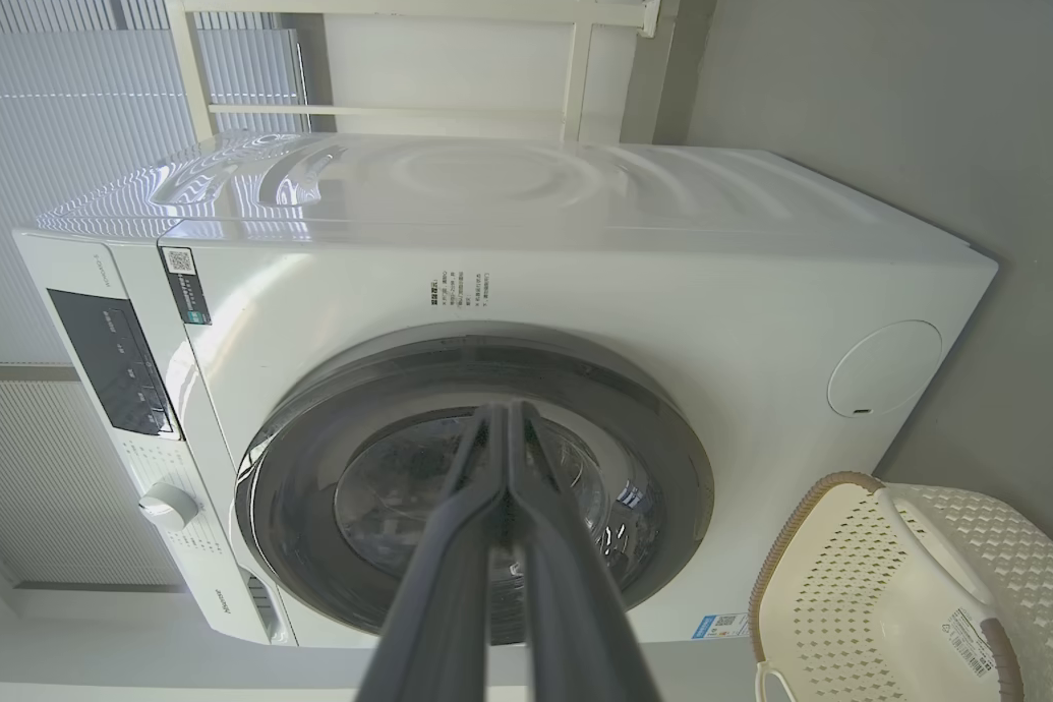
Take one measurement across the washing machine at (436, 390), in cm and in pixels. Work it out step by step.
True size: about 75.5 cm
Edges: (88, 390), (921, 390)
Size in the image = 921 - 88 = 833 px
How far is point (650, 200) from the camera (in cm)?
45.4
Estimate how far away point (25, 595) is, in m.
1.546
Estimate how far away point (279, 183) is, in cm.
45.7
